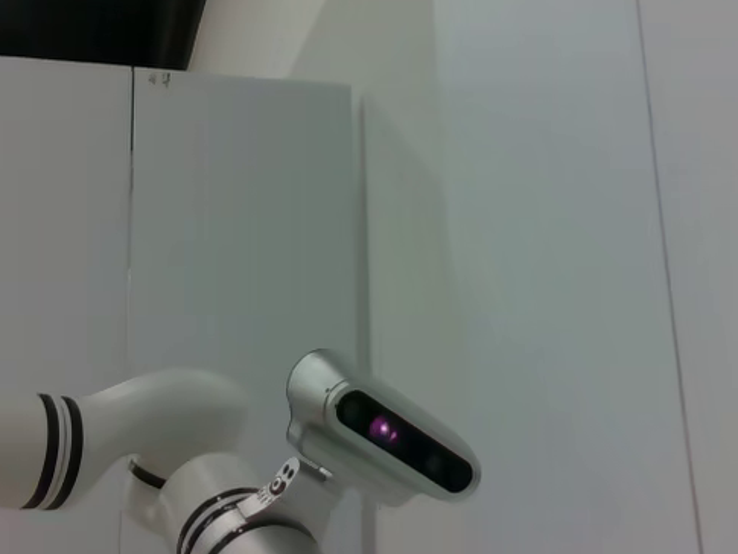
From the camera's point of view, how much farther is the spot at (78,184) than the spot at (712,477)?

Estimated 2.5 ft.

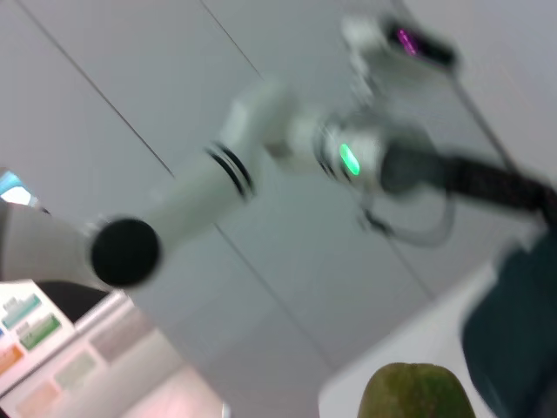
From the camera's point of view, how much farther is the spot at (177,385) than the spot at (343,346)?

Estimated 6.2 ft.

